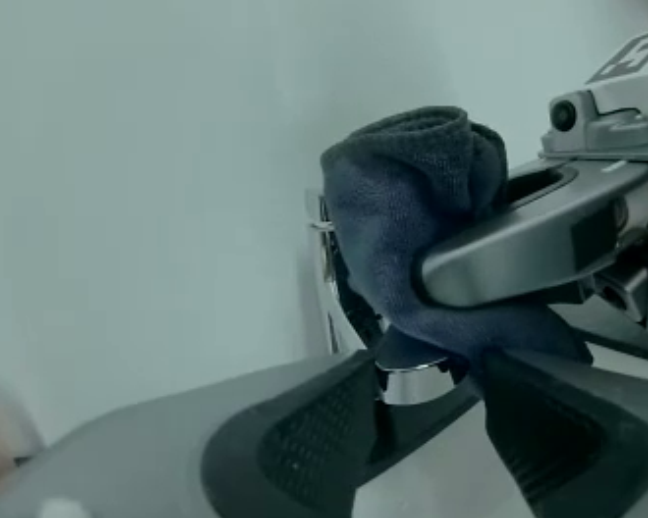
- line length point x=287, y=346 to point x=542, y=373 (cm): 23.6
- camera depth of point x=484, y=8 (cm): 29.6
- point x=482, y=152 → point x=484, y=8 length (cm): 42.4
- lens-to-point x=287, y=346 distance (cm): 27.5
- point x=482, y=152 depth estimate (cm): 8.7
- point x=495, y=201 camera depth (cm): 9.3
